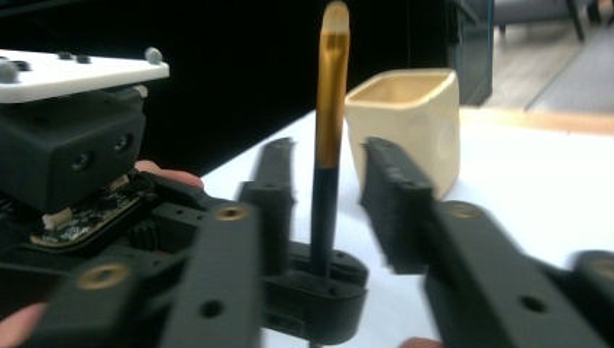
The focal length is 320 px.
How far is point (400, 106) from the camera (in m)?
0.24
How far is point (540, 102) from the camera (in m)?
1.87
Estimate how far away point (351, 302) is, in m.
0.10
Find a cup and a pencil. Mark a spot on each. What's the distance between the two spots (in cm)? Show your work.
Cup: at (407, 121), depth ≈ 24.5 cm
Pencil: at (335, 21), depth ≈ 7.4 cm
Difference in the image plane ≈ 7.2 cm
Depth difference = 24.5 - 7.4 = 17.1 cm
Distance = √(difference in the image plane² + depth difference²) = √(7.2² + 17.1²) = 18.6 cm
